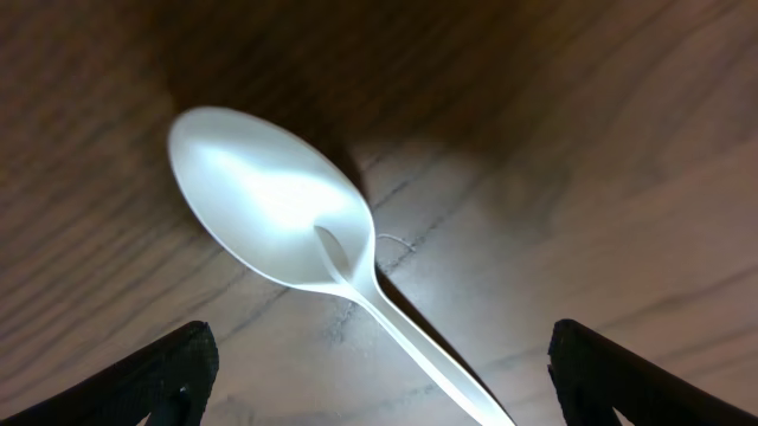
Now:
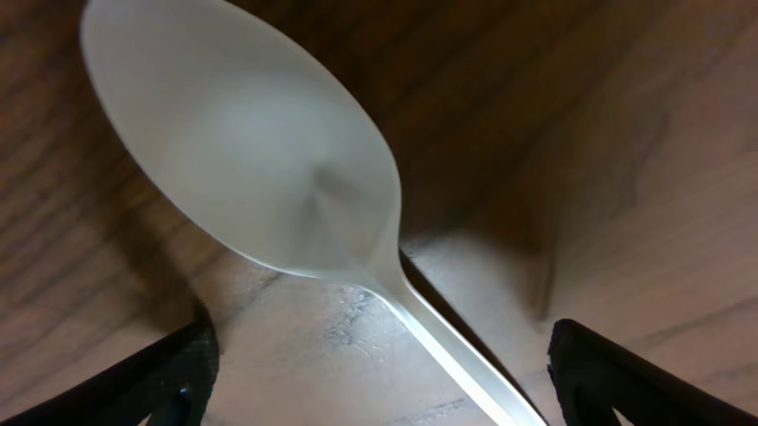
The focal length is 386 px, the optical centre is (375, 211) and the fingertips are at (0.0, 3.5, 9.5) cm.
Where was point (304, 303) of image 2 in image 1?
[307, 310]
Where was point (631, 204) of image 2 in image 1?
[549, 235]
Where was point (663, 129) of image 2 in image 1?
[565, 183]
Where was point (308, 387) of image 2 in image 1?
[309, 376]
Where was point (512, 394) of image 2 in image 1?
[471, 382]
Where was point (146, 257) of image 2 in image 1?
[190, 274]
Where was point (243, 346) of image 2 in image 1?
[259, 343]
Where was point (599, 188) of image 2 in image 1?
[523, 223]
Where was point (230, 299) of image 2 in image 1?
[250, 307]
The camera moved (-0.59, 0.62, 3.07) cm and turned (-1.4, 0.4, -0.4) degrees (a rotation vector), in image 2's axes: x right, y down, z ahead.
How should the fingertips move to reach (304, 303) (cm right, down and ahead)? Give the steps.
Same point in image 1: (307, 310)
Lens distortion: small
Without the rotation = (307, 310) rotated by (1.4, -0.4, 0.4) degrees = (304, 300)
Shift in y = 300 - 303 = -3 px, too small to triangulate
Depth by eye: about 9.2 cm
Right of the camera = (x - centre x) * depth / focal length = (304 - 375) * 9.2 / 386 = -1.7 cm
Down from the camera = (y - centre y) * depth / focal length = (303 - 211) * 9.2 / 386 = 2.2 cm
From the fingertips = (right, down, depth) - fingertips = (-1.7, 2.2, 9.2) - (0.0, 3.5, 9.5) = (-1.7, -1.3, -0.3) cm
Would the fingertips close on that exact spot? maybe
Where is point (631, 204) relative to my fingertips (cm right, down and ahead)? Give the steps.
Same point in image 1: (549, 235)
Lens distortion: small
Without the rotation = (549, 235) rotated by (1.4, -0.4, 0.4) degrees = (545, 227)
Shift in x = 545 - 631 = -86 px
Pixels from centre = 545 - 375 = 170 px
Depth = (focal length * move right - pixels from centre * move ahead) / shift = (386 * (-0.59) - 170 * 3.07) / (-86) = (-227.74 - 521.9) / (-86) = -749.64 / (-86) = 8.7 cm
Right of the camera = (x - centre x) * depth / focal length = (631 - 375) * 8.7 / 386 = 5.8 cm
Down from the camera = (y - centre y) * depth / focal length = (204 - 211) * 8.7 / 386 = -0.2 cm
From the fingertips = (right, down, depth) - fingertips = (5.8, -0.2, 8.7) - (0.0, 3.5, 9.5) = (5.8, -3.7, -0.8) cm
Would the fingertips close on that exact spot? no
